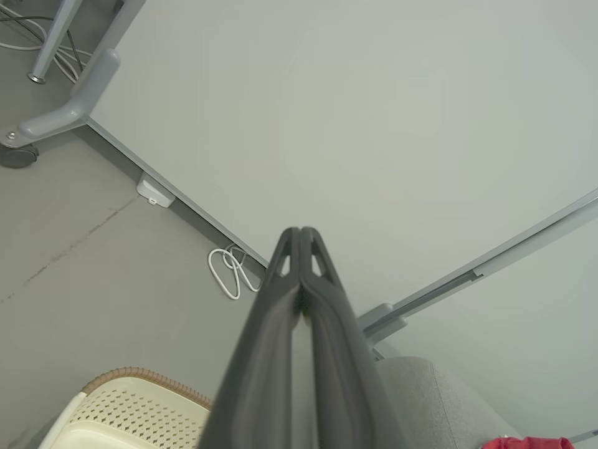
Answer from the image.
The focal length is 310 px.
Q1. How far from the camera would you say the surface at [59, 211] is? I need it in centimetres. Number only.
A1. 61.0

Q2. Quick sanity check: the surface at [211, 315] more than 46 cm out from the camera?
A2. yes

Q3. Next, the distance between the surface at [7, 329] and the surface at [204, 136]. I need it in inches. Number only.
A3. 19.4

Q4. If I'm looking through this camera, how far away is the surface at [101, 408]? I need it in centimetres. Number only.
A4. 42.1

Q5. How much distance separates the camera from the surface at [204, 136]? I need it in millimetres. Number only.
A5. 707

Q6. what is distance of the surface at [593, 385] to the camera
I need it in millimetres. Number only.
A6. 1059

